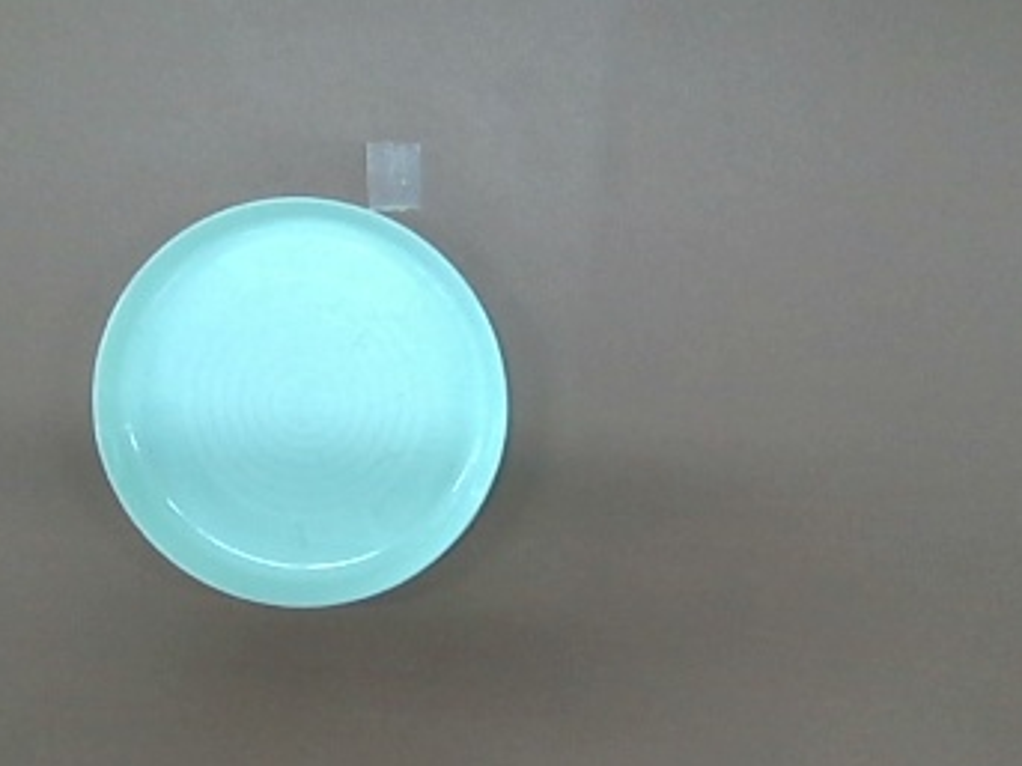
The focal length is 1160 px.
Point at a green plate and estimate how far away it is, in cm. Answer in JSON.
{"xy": [302, 397], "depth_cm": 53.2}
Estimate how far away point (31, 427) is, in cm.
53.4
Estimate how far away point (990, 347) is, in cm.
53.2
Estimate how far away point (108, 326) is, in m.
0.512
